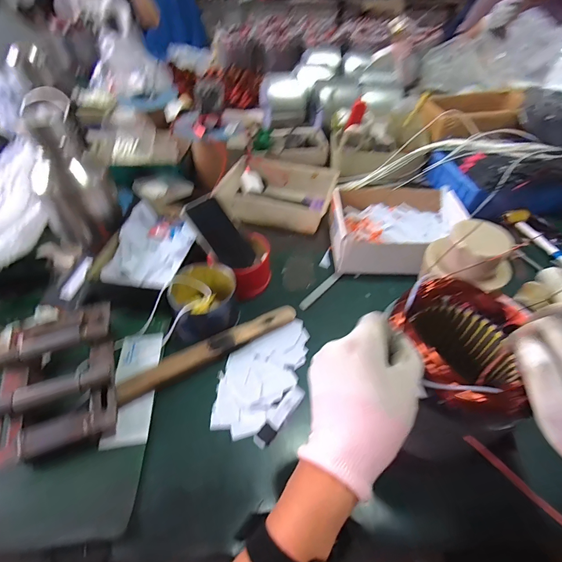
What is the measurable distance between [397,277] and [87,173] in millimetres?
576

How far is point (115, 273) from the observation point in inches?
22.10

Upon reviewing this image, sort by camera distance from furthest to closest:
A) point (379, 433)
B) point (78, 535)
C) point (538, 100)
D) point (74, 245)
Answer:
point (538, 100) > point (74, 245) > point (78, 535) > point (379, 433)

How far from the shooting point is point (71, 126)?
529mm

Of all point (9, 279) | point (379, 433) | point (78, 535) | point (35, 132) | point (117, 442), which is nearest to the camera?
point (379, 433)

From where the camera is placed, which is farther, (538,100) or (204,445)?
(538,100)

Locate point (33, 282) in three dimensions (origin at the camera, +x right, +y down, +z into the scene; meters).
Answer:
(-0.444, 0.003, 0.590)

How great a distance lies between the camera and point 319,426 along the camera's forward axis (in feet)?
0.86

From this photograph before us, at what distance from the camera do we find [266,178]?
787 millimetres

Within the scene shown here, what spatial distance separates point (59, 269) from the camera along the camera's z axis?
0.59 meters

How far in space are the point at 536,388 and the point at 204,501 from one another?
0.34m

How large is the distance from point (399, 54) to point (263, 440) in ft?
3.31

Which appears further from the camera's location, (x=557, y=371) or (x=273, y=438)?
(x=273, y=438)

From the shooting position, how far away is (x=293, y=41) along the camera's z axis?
4.255ft

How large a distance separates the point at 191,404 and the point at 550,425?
0.38m

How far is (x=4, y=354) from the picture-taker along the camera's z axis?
0.43 metres

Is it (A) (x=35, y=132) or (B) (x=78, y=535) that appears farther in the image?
(A) (x=35, y=132)

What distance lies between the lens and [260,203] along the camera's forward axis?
72.0 cm

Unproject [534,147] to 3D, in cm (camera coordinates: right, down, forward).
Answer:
(54.4, -28.6, 70.6)

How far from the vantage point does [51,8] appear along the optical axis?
1.55 meters

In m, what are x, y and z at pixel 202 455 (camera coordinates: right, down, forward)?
(-0.094, 0.209, 0.393)

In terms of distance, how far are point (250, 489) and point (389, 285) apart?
378mm

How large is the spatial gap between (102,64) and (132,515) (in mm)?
1286
